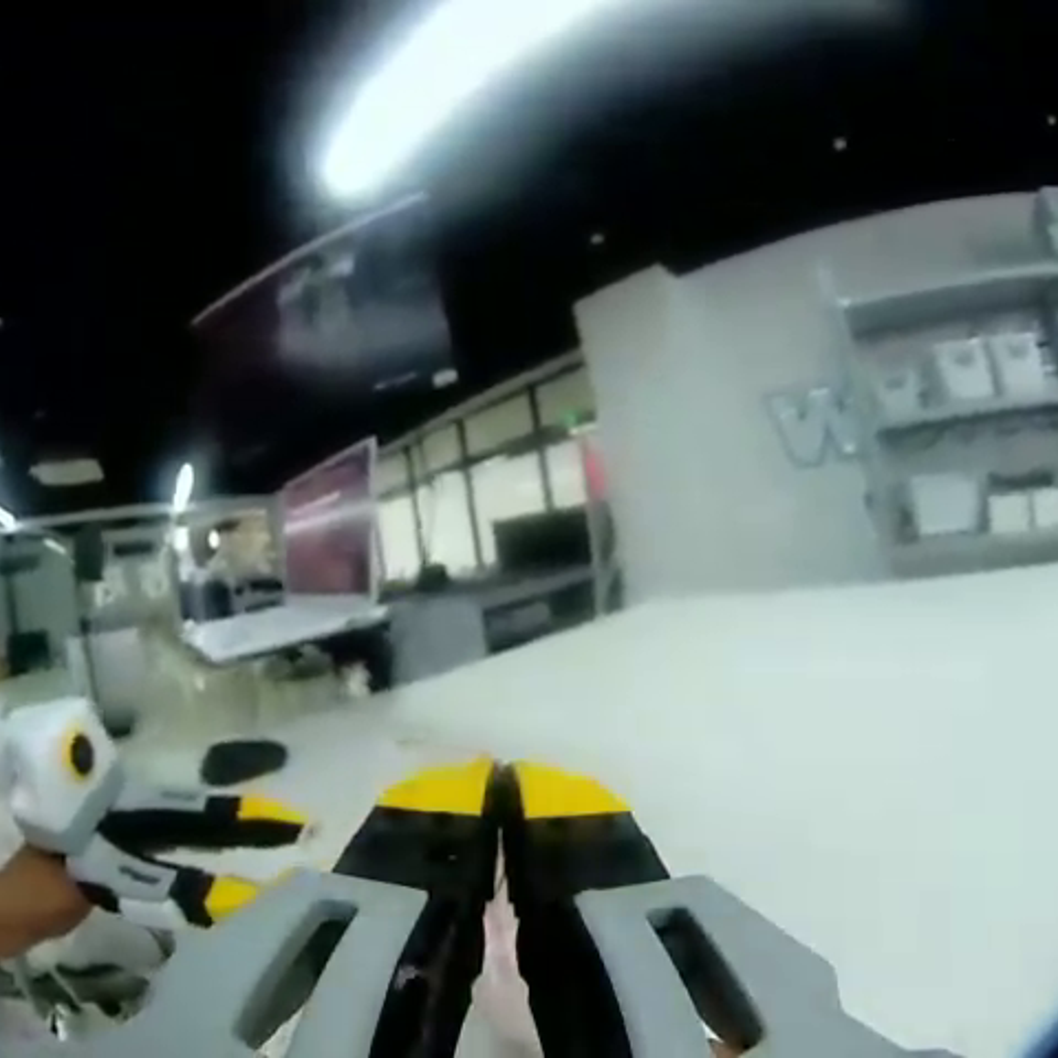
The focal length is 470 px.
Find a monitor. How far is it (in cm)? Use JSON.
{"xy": [329, 501], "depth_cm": 73.0}
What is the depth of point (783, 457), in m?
2.257
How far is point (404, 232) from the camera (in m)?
0.595
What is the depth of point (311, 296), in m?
0.657
